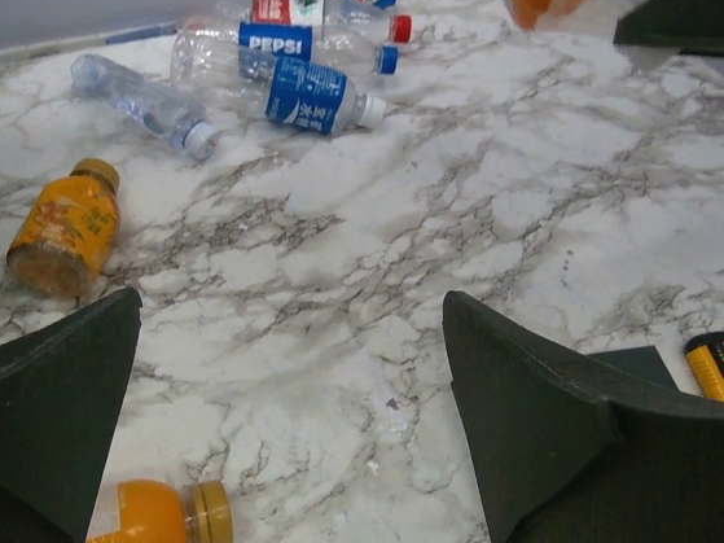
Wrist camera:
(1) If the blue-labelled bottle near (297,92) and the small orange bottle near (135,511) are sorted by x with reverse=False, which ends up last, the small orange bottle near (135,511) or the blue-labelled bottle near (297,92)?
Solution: the blue-labelled bottle
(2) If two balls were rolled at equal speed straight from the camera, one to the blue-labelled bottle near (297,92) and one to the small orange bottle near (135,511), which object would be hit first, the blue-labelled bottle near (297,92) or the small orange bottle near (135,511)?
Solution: the small orange bottle
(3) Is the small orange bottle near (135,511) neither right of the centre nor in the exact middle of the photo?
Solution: yes
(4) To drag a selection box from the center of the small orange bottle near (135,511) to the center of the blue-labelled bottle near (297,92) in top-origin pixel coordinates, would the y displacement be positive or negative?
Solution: negative
